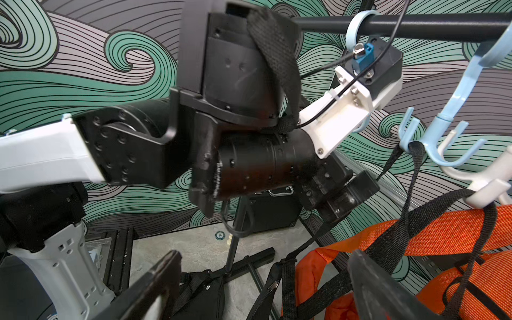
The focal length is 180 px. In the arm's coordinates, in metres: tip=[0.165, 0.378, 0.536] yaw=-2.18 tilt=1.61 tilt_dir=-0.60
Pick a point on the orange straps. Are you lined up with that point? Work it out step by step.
Orange straps: pixel (443, 232)
Where the gripper would land, going straight down: below the picture
Offset right in the picture ≈ 0.200 m
Offset up in the picture ≈ 0.077 m
Picture right, in the arm's axes = (cos(yaw), sin(yaw)) = (cos(-2.18), sin(-2.18)) = (-0.572, -0.820)
Picture up, in the arm's axes = (-sin(yaw), cos(yaw)) = (0.820, -0.572)
Move = offset right × picture right + offset up × picture up = 0.200 × (-0.572, -0.820) + 0.077 × (0.820, -0.572) = (-0.051, -0.208) m
Target = tip + move = (0.165, 0.378) + (-0.051, -0.208) = (0.114, 0.170) m
Length of the move = √((-0.051)² + (-0.208)²) = 0.214 m
Lined up (within 0.02 m)? 0.214 ≥ 0.02, so no
